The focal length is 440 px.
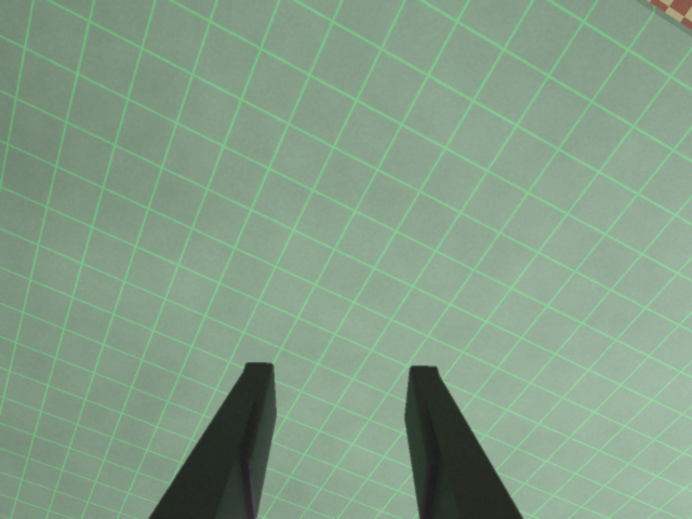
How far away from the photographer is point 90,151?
14.0cm

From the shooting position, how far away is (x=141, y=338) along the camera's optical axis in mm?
168

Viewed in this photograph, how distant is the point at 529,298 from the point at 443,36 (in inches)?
3.57

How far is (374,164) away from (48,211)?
0.360 ft

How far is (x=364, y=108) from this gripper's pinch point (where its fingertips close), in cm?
8.1

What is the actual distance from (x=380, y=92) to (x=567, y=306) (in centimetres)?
9.8

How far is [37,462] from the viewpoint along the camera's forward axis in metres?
0.20

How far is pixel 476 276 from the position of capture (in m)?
0.15

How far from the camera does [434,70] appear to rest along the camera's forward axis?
0.13 meters

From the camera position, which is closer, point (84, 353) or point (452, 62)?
point (452, 62)

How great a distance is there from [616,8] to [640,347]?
11.4 cm

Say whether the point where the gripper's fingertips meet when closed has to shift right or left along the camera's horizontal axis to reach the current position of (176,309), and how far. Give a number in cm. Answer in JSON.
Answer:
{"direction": "left", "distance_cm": 6.1}

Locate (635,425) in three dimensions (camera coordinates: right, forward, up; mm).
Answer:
(116, 178, -66)

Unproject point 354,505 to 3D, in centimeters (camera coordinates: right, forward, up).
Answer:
(0.4, 20.2, -11.2)

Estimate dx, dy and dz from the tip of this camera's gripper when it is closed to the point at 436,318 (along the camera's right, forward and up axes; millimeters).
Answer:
(34, 57, 9)

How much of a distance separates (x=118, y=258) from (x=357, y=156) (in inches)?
3.55

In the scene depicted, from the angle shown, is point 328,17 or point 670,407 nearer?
point 328,17

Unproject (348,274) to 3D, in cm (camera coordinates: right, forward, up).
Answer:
(0.1, 15.4, -0.5)

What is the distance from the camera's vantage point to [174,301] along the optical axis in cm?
16.1

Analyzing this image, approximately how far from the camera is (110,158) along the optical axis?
0.460ft

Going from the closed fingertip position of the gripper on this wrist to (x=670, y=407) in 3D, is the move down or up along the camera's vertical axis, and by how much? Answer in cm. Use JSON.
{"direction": "down", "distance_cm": 2.7}

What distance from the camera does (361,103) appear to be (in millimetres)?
131

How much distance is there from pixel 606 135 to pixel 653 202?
0.093ft

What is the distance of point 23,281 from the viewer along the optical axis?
16.0 centimetres
